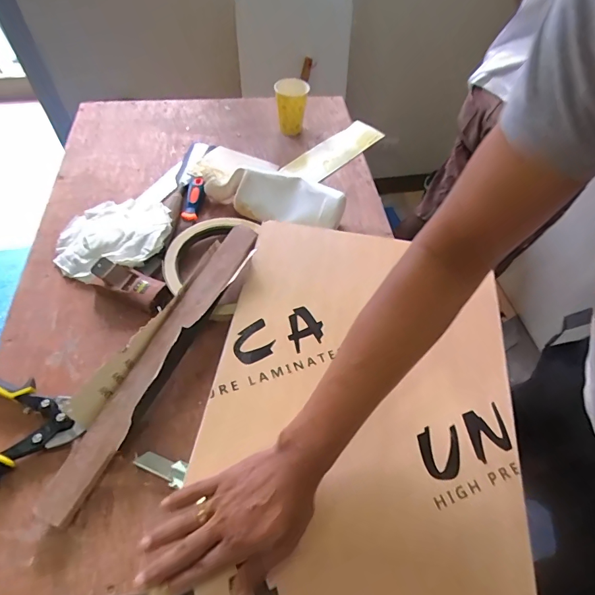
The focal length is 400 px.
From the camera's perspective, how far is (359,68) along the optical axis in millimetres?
1266

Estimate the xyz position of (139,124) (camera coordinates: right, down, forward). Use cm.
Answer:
(-34.2, -37.3, 86.8)

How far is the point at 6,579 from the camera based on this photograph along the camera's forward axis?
1.328ft

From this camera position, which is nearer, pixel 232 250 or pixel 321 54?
pixel 232 250

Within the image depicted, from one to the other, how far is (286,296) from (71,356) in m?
0.304

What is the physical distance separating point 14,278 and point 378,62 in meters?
1.602

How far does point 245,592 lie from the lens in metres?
0.370

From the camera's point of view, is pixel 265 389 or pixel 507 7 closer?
pixel 265 389

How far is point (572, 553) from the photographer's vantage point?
0.542 metres

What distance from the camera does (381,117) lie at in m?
1.495

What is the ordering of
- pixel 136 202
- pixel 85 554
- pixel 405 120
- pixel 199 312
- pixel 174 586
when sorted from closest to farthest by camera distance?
pixel 174 586
pixel 85 554
pixel 199 312
pixel 136 202
pixel 405 120

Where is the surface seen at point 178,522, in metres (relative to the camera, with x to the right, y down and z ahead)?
(-0.117, 0.222, 0.401)

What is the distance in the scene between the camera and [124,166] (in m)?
0.776

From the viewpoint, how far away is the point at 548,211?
0.314 metres

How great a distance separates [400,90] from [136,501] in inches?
59.30

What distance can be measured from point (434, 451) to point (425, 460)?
0.018m

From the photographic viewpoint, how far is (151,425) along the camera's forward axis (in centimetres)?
50.1

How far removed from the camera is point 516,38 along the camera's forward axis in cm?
68.2

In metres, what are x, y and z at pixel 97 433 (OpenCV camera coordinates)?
(-0.228, 0.155, 0.461)

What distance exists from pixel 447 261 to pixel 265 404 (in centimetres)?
26.6

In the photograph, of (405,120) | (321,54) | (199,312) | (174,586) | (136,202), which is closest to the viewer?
(174,586)

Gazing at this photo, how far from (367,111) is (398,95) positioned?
5.53 inches
